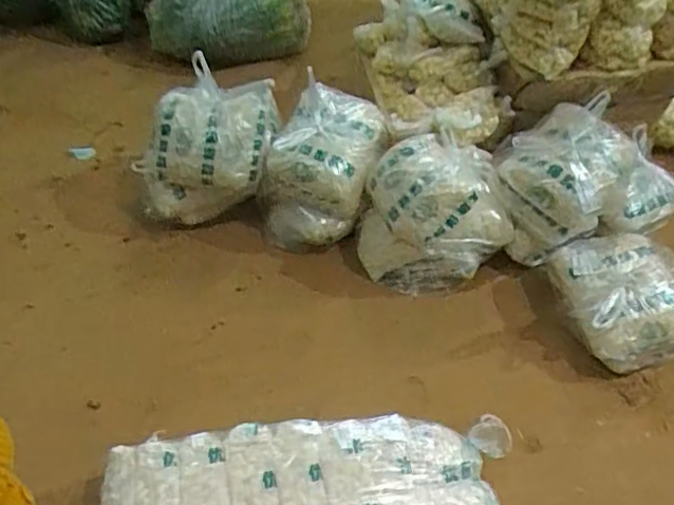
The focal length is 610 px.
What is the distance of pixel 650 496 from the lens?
1197 mm

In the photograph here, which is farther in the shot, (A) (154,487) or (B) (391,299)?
(B) (391,299)

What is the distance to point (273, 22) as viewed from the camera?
1.750m

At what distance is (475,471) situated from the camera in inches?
41.92

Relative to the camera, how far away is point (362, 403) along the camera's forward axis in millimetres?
1325

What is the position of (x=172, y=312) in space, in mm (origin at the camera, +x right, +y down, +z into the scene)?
(-394, 143, 1452)

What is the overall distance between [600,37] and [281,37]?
97.0 centimetres

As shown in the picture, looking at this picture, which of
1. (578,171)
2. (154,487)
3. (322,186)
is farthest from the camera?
(322,186)

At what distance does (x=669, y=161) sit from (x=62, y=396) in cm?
160.0

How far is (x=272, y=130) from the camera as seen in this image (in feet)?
4.809

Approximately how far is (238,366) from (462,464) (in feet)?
1.806

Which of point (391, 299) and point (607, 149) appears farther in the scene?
point (391, 299)

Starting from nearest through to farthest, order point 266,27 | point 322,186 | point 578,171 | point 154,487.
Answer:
1. point 154,487
2. point 578,171
3. point 322,186
4. point 266,27

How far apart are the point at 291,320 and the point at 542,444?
60.7cm

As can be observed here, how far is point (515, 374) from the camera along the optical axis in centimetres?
132.8

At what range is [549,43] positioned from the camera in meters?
1.229

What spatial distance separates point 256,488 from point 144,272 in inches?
27.20

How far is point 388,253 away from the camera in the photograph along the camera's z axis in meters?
1.437

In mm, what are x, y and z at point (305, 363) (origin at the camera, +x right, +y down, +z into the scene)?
(-70, 251, 1365)

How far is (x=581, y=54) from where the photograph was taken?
1.236 m

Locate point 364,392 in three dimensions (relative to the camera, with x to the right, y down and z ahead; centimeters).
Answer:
(6.2, 30.9, 133.5)

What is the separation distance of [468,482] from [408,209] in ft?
1.830
